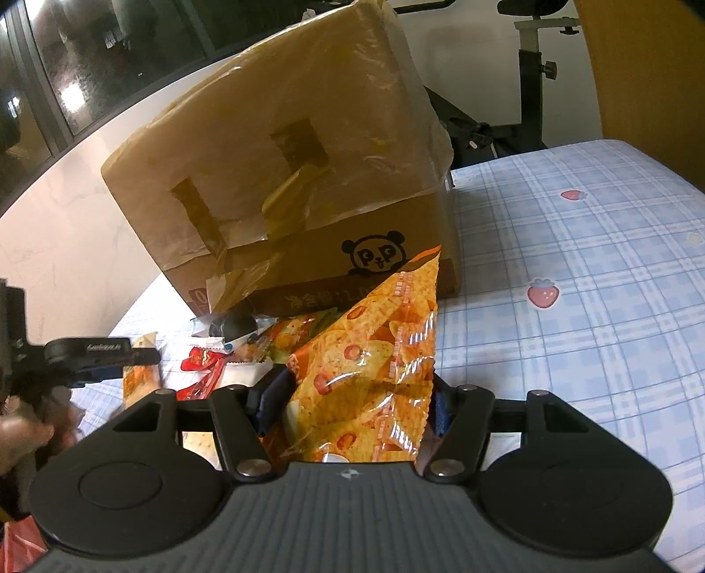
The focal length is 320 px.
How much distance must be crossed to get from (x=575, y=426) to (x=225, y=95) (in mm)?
242

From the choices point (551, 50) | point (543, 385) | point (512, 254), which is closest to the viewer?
point (543, 385)

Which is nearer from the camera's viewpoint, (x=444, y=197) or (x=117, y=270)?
(x=444, y=197)

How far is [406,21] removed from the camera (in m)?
1.01

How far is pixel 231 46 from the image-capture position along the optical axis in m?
1.07

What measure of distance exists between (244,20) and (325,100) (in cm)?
152.1

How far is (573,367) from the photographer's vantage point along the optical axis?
159mm

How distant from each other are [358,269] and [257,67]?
6.46 inches

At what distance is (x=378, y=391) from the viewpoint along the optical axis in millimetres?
106

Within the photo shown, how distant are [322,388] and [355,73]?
16.3cm

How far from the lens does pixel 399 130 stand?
175 millimetres

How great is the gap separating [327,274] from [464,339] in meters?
0.12

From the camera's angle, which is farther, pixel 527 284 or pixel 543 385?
pixel 527 284

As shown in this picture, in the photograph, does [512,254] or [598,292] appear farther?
[512,254]

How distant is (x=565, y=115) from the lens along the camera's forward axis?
2.724ft

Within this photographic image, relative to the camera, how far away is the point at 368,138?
182mm

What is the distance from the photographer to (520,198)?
0.32 meters

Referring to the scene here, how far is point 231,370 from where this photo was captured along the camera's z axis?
0.26 meters

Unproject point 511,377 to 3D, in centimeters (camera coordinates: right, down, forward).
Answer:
(9.6, 5.2, 17.6)

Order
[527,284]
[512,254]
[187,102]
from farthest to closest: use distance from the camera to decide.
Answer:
[512,254] > [527,284] > [187,102]

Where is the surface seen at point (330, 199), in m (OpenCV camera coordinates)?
(-0.014, -0.061, 0.215)

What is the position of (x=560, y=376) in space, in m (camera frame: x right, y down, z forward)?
(0.122, 0.050, 0.160)

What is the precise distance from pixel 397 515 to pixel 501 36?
1299 mm
